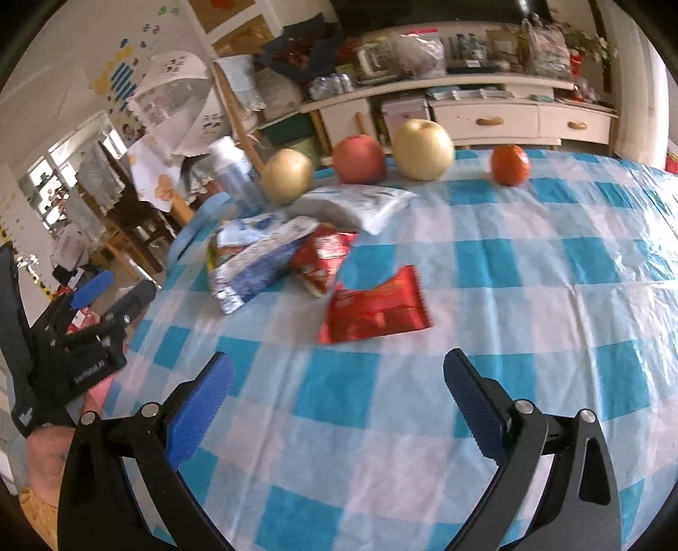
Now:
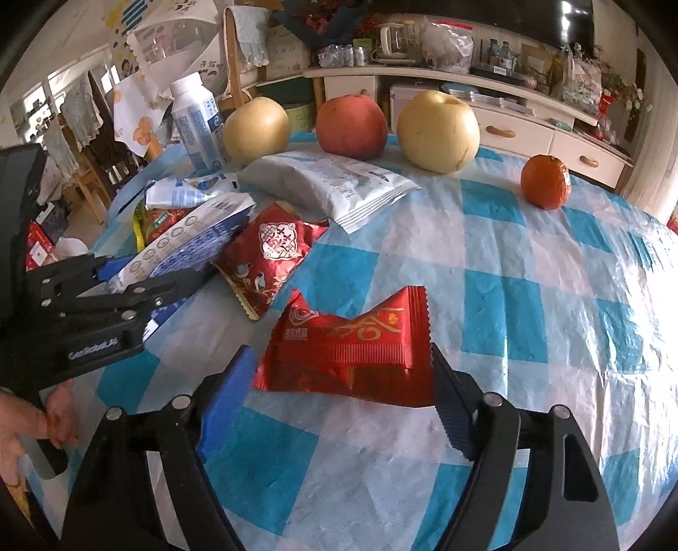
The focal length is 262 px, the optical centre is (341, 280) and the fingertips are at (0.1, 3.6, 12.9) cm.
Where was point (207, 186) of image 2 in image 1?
[264, 225]
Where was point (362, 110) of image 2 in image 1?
[363, 148]
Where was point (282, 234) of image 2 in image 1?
[329, 242]
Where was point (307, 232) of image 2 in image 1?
[345, 238]
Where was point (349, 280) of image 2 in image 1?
[382, 263]
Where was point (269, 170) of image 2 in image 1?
[311, 204]
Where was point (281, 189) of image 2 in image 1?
[322, 215]
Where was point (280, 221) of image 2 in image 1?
[326, 234]
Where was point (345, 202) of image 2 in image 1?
[368, 216]
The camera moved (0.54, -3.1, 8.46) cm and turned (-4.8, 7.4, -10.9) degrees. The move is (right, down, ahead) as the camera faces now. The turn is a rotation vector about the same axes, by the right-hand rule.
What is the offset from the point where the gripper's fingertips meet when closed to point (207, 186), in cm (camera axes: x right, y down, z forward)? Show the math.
Match in image 1: (264, 225)
Lens distortion: too large to triangulate
Estimated depth: about 20.2 cm
Right of the camera: about -12.0 cm
Down from the camera: about -8.5 cm
Offset = (right, down, depth) - fingertips = (-12.0, -8.5, 20.2) - (0.1, 3.6, 12.9) = (-12.1, -12.1, 7.3) cm
Would closing now pinch that exact spot? no
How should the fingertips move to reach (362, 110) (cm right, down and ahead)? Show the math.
Match in image 1: (363, 148)
Lens distortion: too large to triangulate
Estimated depth: about 20.5 cm
Right of the camera: about 1.9 cm
Down from the camera: about -15.8 cm
Offset = (right, down, depth) - fingertips = (1.9, -15.8, 20.5) - (0.1, 3.6, 12.9) = (1.8, -19.4, 7.6) cm
Would closing now pinch that exact spot? no
